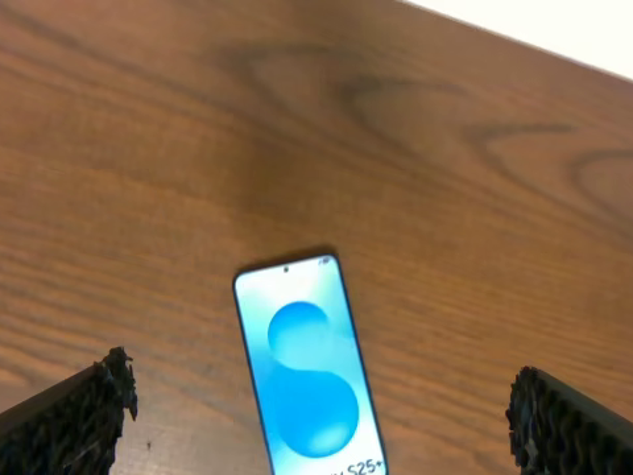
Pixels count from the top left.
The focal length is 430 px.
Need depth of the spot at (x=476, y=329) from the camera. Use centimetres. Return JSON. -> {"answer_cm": 31.9}
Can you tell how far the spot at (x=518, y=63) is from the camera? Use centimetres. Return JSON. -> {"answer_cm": 36.2}
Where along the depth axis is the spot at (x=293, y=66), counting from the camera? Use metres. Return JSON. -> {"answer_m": 0.327}
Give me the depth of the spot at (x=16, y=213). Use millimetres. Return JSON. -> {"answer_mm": 277}
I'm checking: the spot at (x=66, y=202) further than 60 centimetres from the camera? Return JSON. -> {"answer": false}
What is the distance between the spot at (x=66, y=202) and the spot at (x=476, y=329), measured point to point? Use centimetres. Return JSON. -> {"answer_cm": 30.2}
